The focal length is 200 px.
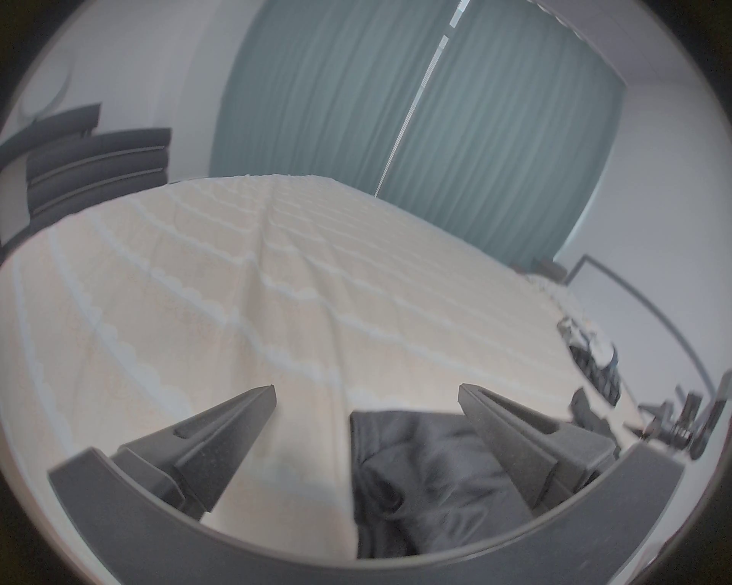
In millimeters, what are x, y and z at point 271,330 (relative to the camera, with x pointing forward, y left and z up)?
(157, 80, -32)

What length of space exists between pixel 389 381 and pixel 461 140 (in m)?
1.704

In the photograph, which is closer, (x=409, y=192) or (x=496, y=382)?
(x=496, y=382)

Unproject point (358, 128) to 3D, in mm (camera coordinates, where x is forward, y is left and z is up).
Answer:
(1217, 50, 1240)

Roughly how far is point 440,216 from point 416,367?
60.06 inches

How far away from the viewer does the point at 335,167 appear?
1384 millimetres

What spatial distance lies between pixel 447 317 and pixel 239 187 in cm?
55.6

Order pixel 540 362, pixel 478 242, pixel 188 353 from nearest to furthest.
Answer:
pixel 188 353 < pixel 540 362 < pixel 478 242

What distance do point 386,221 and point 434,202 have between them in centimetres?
99.0

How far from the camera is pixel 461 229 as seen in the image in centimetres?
146.3

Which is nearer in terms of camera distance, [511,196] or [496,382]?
[496,382]

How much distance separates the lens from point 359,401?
0.142m

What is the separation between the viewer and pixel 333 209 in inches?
20.91

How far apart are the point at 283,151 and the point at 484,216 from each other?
1752 millimetres

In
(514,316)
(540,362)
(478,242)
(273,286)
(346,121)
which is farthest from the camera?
(478,242)

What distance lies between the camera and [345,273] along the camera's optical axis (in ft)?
0.905

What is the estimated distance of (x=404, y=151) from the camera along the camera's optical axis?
4.128ft

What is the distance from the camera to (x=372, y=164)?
1.337m

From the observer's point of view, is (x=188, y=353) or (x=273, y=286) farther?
(x=273, y=286)

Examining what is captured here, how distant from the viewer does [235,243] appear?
0.773 feet

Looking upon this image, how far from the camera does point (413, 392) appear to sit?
167mm

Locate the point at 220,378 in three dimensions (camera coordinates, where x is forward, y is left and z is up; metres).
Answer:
(0.106, 0.096, -0.056)

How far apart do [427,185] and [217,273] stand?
5.096ft
